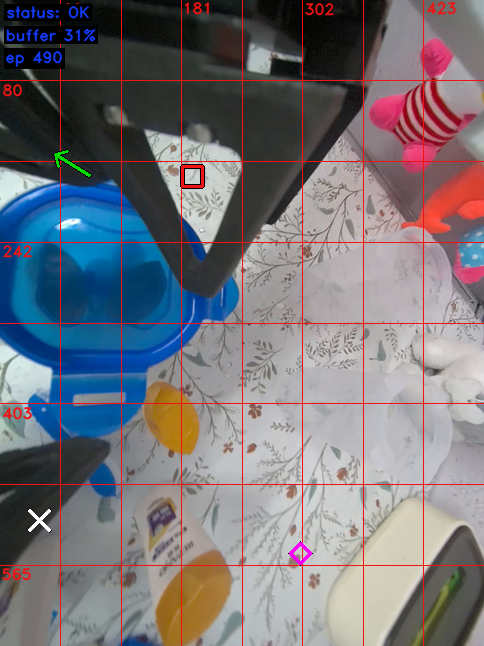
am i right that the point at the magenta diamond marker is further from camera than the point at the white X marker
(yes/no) Yes.
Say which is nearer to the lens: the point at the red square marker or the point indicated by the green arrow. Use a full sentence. Between the point indicated by the green arrow and the point at the red square marker, the nearer to the camera turns out to be the point indicated by the green arrow.
